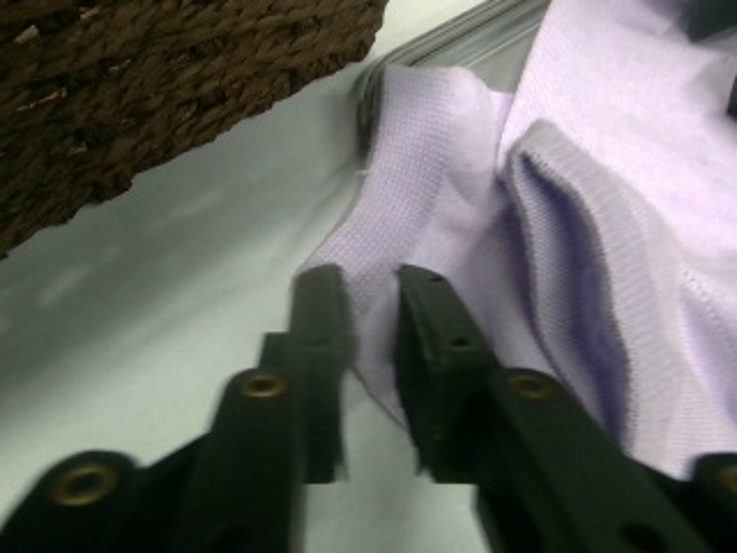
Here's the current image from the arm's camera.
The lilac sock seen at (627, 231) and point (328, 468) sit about 7 centimetres from each other.
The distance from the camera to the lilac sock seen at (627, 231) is 9 centimetres.
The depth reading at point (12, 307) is 9 centimetres.
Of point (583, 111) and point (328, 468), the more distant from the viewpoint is point (583, 111).
